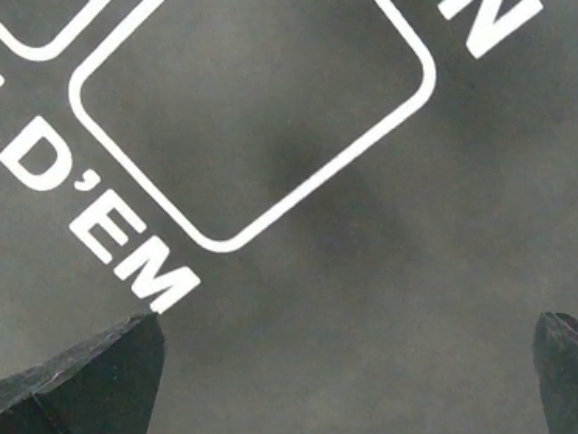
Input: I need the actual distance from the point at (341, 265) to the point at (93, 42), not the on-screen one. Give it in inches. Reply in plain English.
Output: Straight-line distance, the point at (341, 265) to the point at (93, 42): 3.9 inches.
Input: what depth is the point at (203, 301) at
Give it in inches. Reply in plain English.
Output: In camera coordinates, the point at (203, 301) has a depth of 9.1 inches.
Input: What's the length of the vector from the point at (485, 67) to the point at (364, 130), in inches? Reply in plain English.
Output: The 3D distance between the point at (485, 67) and the point at (364, 130) comes to 1.5 inches.
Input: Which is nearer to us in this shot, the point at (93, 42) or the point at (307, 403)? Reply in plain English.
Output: Looking at the point at (93, 42) and the point at (307, 403), the camera sits closer to the point at (93, 42).
